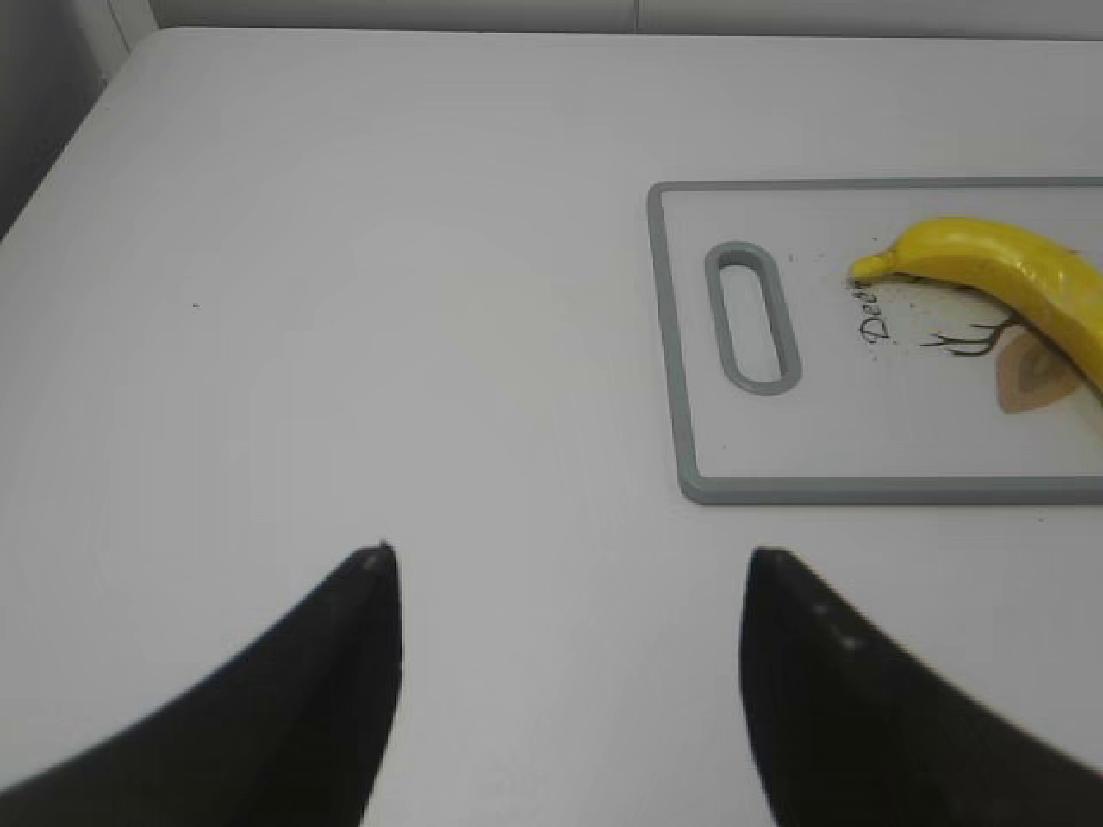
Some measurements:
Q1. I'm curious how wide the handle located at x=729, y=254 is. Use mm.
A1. 39

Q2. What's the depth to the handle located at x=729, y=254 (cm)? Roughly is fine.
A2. 48

